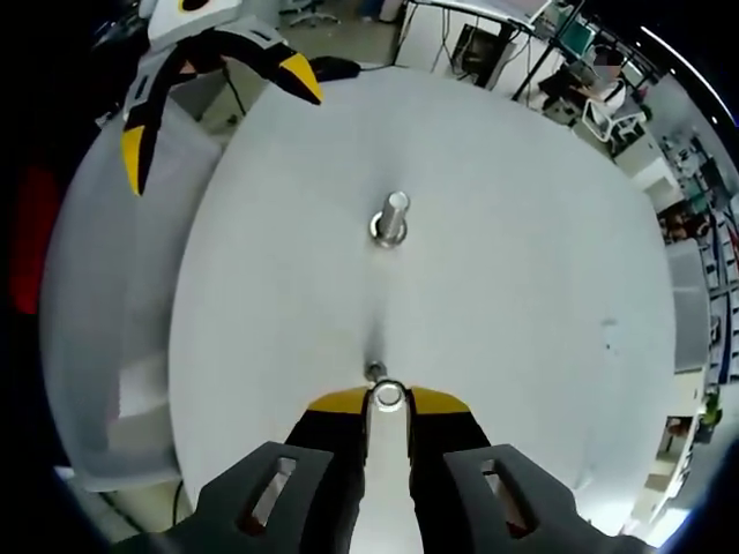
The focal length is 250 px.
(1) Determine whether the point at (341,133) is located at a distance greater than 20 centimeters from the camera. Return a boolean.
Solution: True
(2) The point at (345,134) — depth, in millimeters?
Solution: Approx. 268 millimeters
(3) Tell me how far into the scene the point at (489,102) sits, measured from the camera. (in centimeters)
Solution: Approx. 32.9 centimeters
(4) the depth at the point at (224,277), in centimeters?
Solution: Approx. 21.2 centimeters
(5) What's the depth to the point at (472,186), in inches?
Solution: Approx. 10.6 inches
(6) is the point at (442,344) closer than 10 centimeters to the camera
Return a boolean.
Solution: False
